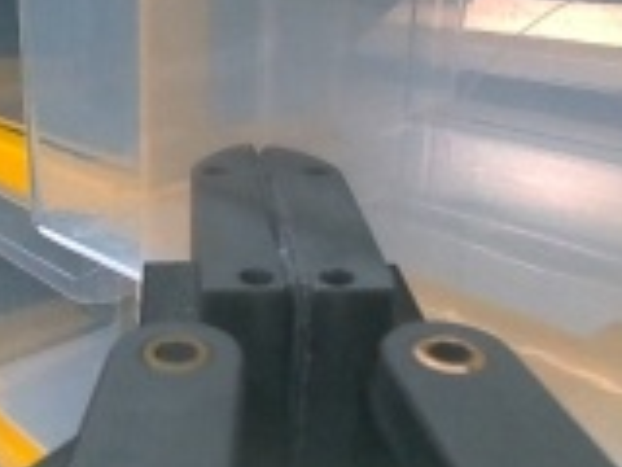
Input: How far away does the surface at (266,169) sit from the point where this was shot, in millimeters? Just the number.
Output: 133
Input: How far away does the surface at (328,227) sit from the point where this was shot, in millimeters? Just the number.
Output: 101
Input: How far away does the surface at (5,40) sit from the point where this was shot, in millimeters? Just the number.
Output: 238
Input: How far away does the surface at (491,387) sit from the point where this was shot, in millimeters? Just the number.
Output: 73
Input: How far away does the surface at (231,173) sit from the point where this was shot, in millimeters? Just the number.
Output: 131
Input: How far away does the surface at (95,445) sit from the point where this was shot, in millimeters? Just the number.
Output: 62
